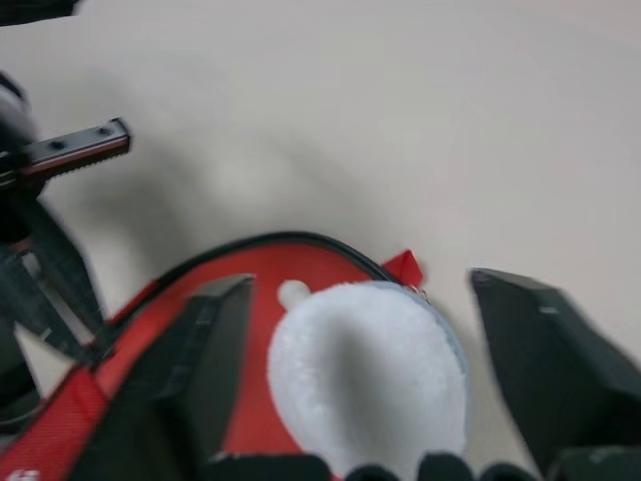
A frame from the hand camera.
Question: Can you tell how far the point at <389, 287> is from the camera?
Answer: 13.4 cm, roughly.

Question: Distance to the point at <174, 192> exceeds distance to the point at <511, 343> by how much?
Answer: It's 19.8 cm farther away.

Question: Between the point at <160, 305> and the point at <174, 192>, how far is it?
Answer: About 9.4 cm apart.

Question: How far would I have to move to get from the point at <165, 278> to the point at <55, 143> in a straight line?
Answer: Estimated: 9.4 cm.

Question: Could you estimate how far the point at <160, 305> is from the camera?
Answer: The depth is 22.0 cm.

